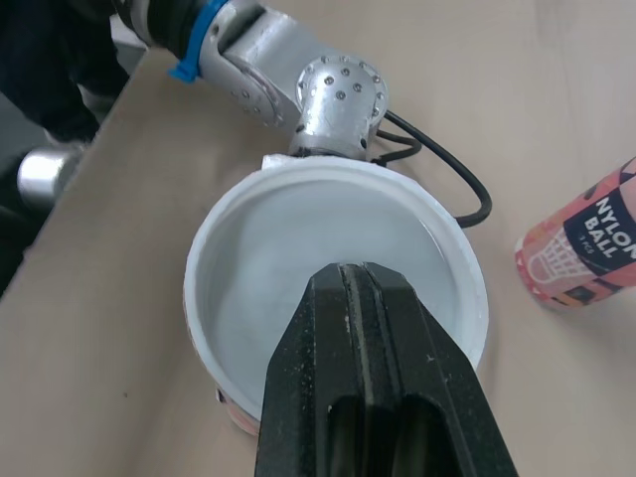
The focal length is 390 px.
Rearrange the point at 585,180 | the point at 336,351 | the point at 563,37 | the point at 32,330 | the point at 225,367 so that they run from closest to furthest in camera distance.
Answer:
1. the point at 336,351
2. the point at 225,367
3. the point at 32,330
4. the point at 585,180
5. the point at 563,37

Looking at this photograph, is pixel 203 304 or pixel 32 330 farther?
pixel 32 330

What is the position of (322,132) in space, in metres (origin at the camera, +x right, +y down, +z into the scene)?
(0.002, -0.056, 0.204)

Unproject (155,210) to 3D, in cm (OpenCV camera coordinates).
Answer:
(-10.1, -1.9, 24.0)

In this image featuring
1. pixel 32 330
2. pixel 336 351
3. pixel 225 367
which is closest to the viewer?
pixel 336 351

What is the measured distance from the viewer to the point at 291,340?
67mm

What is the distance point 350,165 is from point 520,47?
387 millimetres

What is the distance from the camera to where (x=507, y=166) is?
0.32 m

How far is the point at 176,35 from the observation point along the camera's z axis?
22.6cm

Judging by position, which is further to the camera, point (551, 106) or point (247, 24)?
point (551, 106)

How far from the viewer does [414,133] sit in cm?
26.8

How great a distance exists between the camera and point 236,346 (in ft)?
0.32

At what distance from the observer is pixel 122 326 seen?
0.685 ft

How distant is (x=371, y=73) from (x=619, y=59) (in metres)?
0.37

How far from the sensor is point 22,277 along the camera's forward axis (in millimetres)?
208

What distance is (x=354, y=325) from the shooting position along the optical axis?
6.6cm

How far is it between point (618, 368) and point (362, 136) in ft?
0.78

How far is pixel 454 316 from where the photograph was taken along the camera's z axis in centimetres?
10.1

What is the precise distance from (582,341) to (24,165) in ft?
1.57

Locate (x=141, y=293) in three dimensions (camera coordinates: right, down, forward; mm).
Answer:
(-99, 30, 218)

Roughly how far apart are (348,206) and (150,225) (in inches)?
6.59

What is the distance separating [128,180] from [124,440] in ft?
0.48

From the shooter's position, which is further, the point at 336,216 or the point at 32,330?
the point at 32,330
